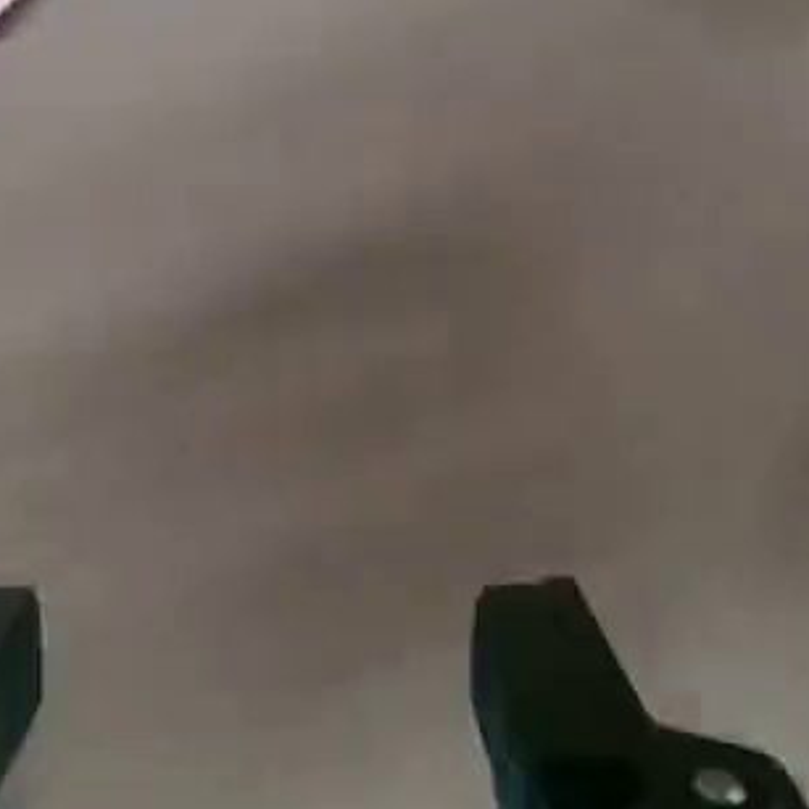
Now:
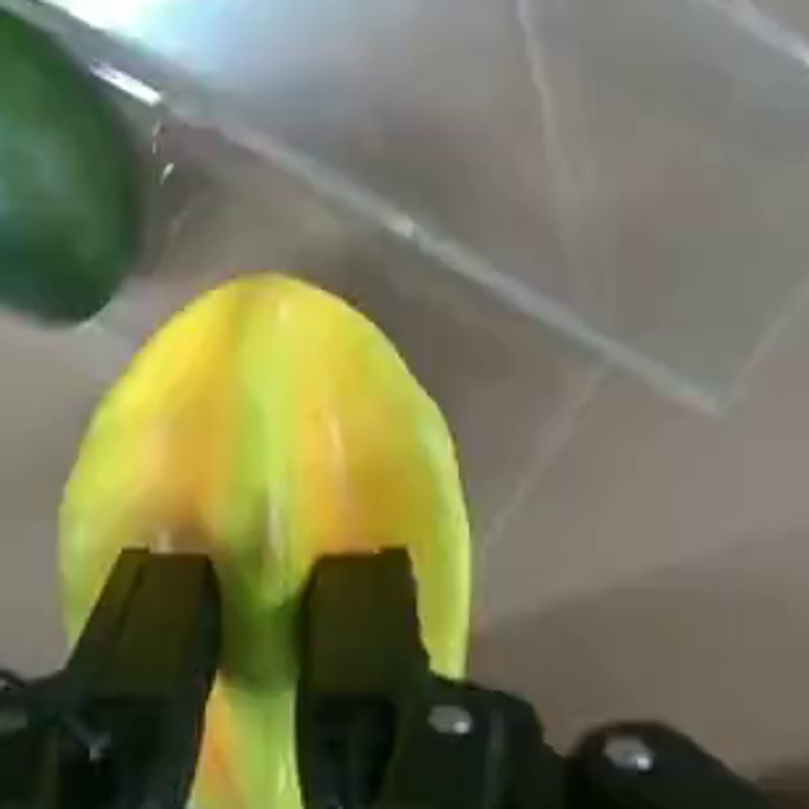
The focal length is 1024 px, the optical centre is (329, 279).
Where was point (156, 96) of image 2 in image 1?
out of view
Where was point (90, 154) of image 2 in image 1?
out of view
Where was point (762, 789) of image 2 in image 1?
out of view
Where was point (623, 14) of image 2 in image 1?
out of view
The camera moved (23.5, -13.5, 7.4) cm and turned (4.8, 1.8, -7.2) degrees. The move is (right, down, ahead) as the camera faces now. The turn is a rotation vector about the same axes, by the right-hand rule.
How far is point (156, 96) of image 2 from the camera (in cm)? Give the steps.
In image 1: out of view, so can't triangulate
Depth by eye ~ 29.8 cm
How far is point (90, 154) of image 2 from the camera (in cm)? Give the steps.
In image 1: out of view, so can't triangulate
Depth by eye ~ 22.7 cm
